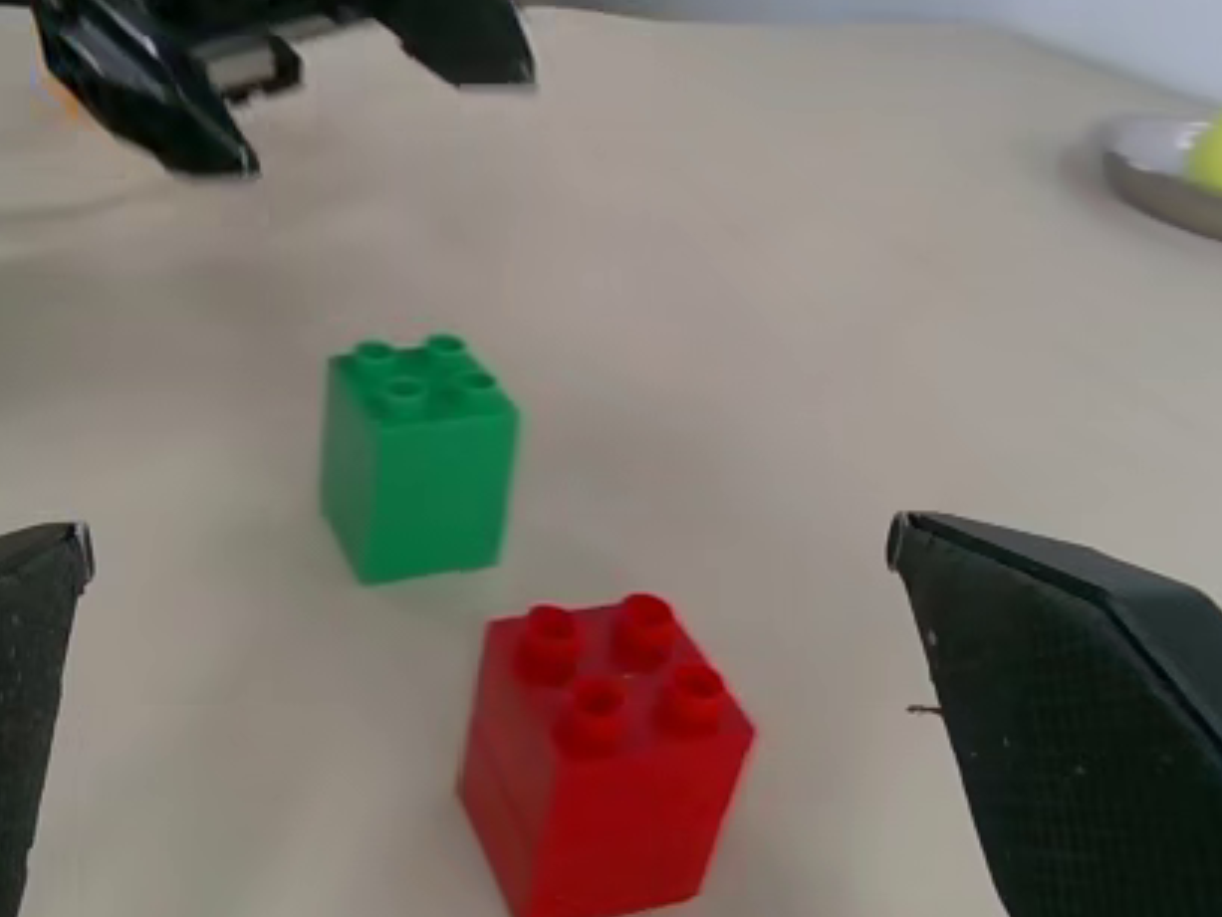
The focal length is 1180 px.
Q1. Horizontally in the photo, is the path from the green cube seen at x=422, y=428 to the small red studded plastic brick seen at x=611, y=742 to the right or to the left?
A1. right

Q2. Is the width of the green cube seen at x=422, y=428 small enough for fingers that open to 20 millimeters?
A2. nope

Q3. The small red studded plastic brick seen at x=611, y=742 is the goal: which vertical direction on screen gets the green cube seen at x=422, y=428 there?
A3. down

